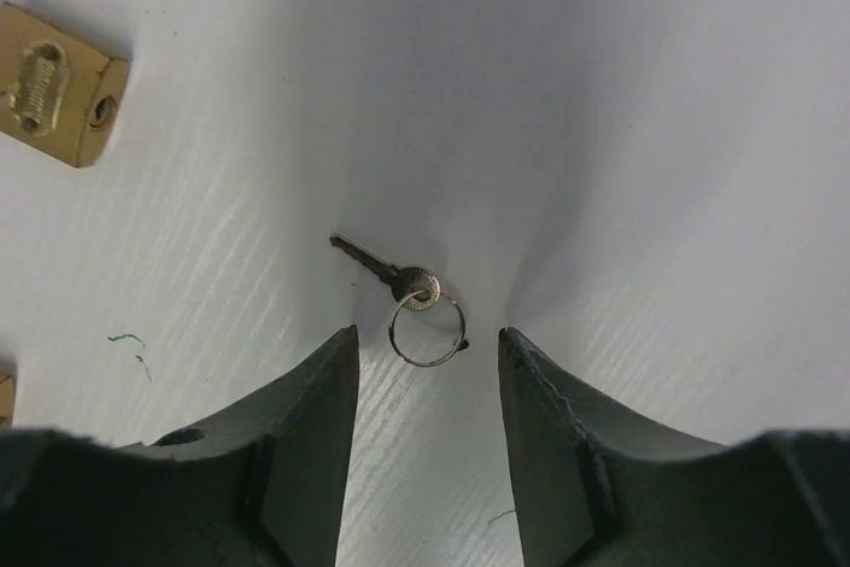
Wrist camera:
Prompt: Rotate the picture so its right edge becomes the top. Is the lock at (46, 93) now below or above the small key at (408, 280)?
Response: below

Prompt: Pulling a blind down over this picture from the top, which disappears first: the lock or the small key at (408, 280)?
Response: the lock

Prompt: One statement says the lock is right of the image centre; another says it is left. Which should be accepted, the first or the second?
Response: the second

